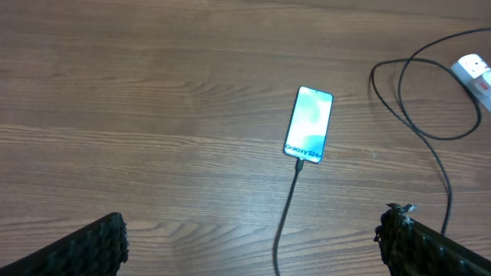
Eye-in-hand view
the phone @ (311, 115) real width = 7.4 centimetres
